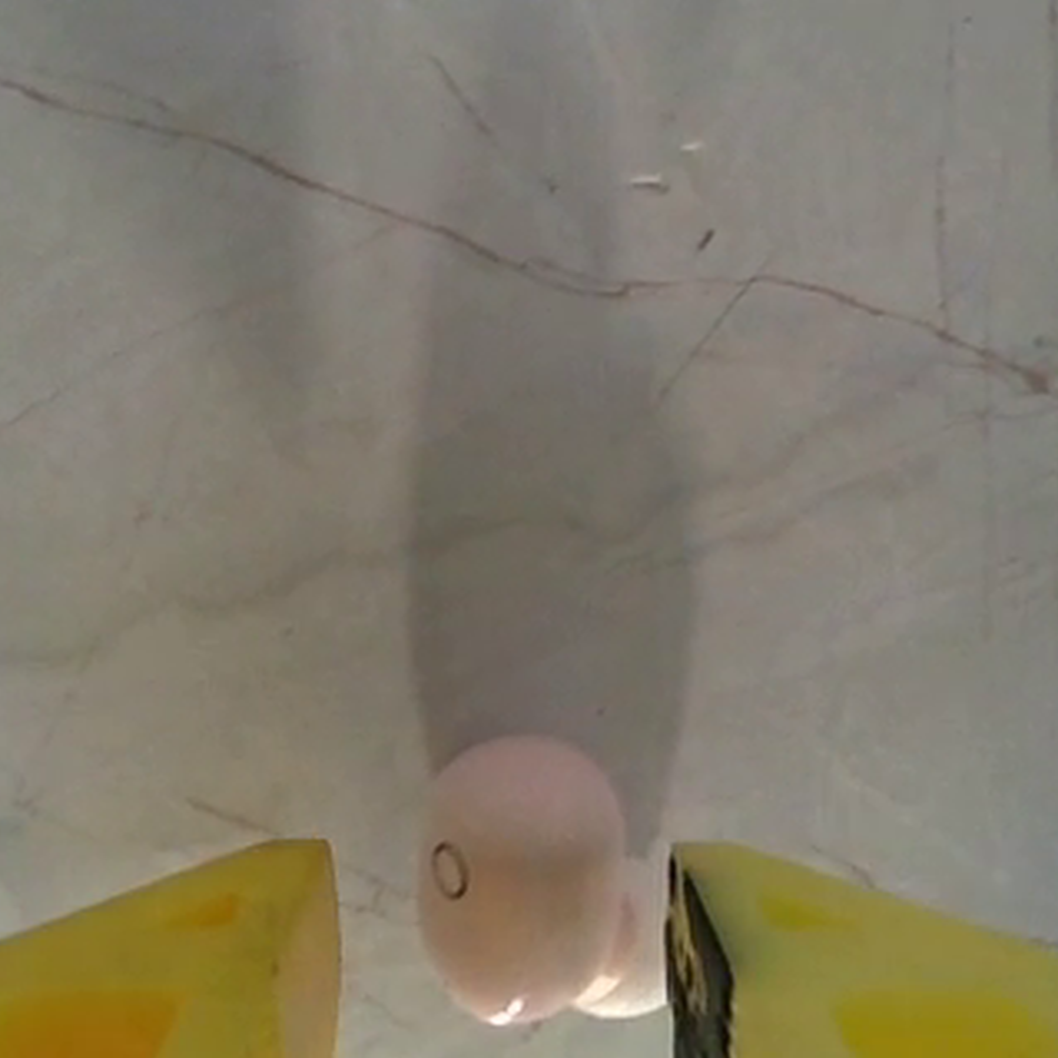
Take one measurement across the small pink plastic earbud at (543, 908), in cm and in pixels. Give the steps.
Actual size ≈ 2.1 cm
Edges: (543, 737), (543, 1016)
Apparent size = 1016 - 737 = 279 px
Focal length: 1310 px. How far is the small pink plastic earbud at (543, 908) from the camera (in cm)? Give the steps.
Distance = focal length × actual size / apparent size = 1310 × 2.1 / 279 = 9.9 cm
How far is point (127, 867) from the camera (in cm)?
10.1
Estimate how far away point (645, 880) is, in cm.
11.0
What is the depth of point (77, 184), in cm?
8.8
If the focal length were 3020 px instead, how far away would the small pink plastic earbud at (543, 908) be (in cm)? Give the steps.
Distance = focal length × actual size / apparent size = 3020 × 2.1 / 279 = 22.7 cm
